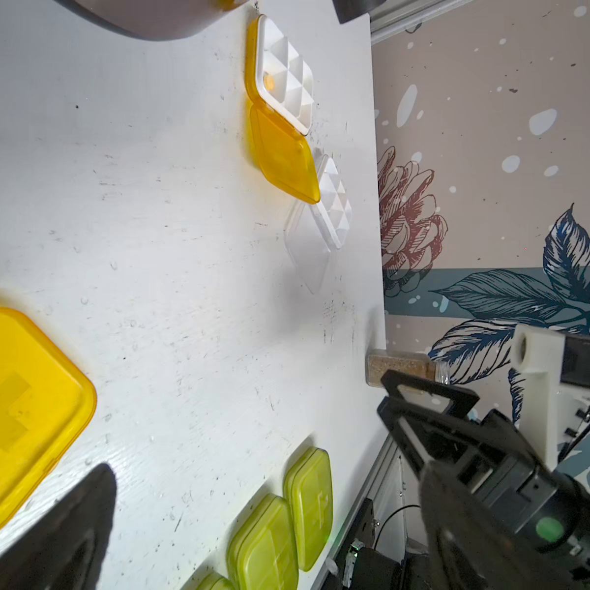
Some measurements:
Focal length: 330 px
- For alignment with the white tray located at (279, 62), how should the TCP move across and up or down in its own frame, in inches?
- It's 0.5 in right and 4.9 in up.
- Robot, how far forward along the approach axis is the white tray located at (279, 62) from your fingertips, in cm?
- Around 29.2 cm forward.
